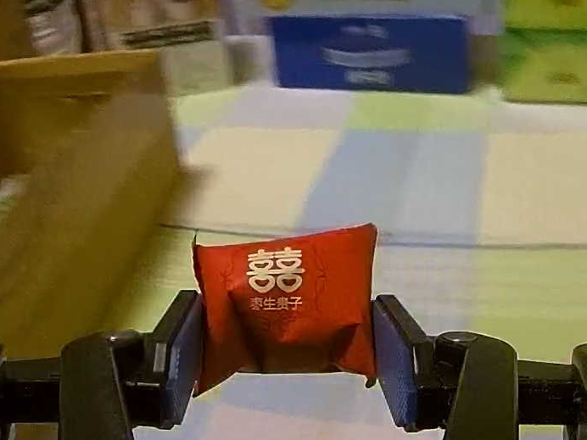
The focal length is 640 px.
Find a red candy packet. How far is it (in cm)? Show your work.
Position in the image: (289, 309)
Endpoints: (280, 238), (291, 373)
Apparent size = sqrt((291 - 280)**2 + (373 - 238)**2) = 135 px
True size ~ 3.1 cm
Distance = focal length * true size / apparent size = 640 * 3.1 / 135 = 14.7 cm
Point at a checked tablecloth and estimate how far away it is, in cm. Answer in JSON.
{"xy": [544, 232], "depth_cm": 46.1}
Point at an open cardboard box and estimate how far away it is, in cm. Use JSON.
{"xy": [86, 164], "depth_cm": 41.0}
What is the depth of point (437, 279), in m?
0.43
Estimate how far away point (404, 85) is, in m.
0.70
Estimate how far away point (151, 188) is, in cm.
51.5
